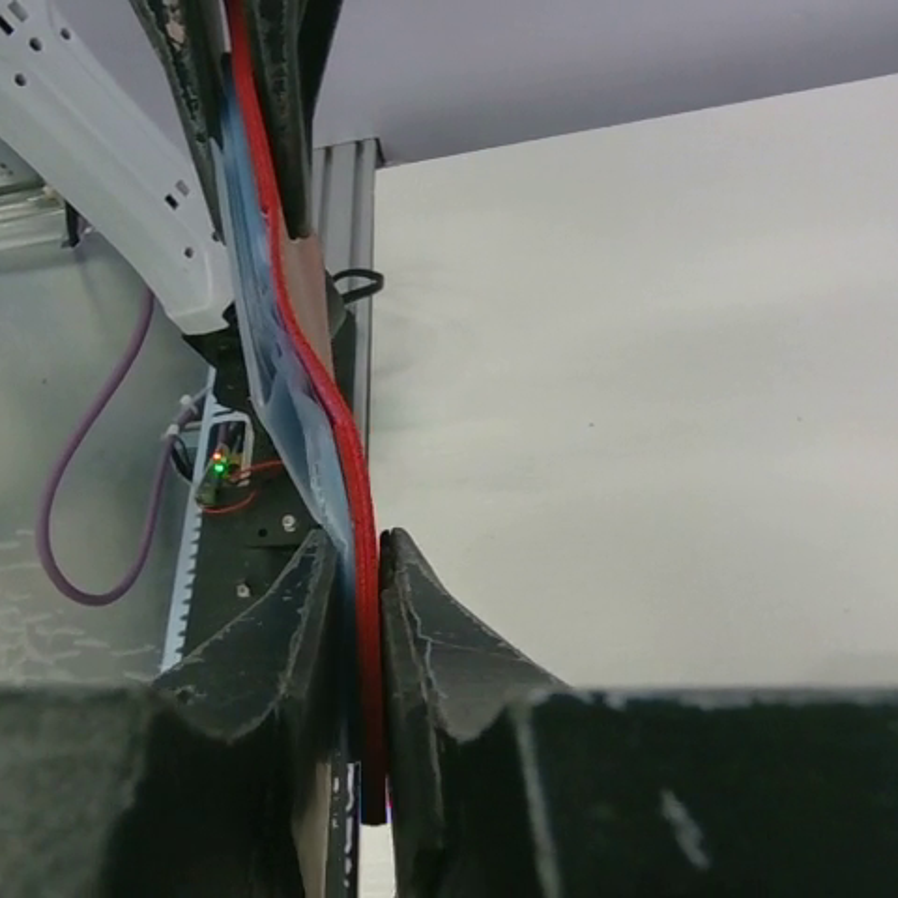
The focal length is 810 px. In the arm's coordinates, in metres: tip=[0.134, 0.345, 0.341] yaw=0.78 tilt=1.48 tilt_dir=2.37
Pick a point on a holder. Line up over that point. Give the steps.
Holder: pixel (317, 401)
Where the gripper would land: (506, 832)
Gap right in the picture ≈ -0.001 m
Gap up in the picture ≈ 0.012 m
Picture right, in the arm's axes = (cos(yaw), sin(yaw)) = (cos(0.78), sin(0.78)) = (0.711, 0.703)
Picture up, in the arm's axes = (-sin(yaw), cos(yaw)) = (-0.703, 0.711)
Move = gap right × picture right + gap up × picture up = -0.001 × (0.711, 0.703) + 0.012 × (-0.703, 0.711) = (-0.009, 0.008) m
Target = tip + move = (0.134, 0.345) + (-0.009, 0.008) = (0.125, 0.353) m
Distance to move = √((-0.009)² + 0.008²) = 0.012 m
Already lined up (within 0.02 m)? 0.012 < 0.02, so yes
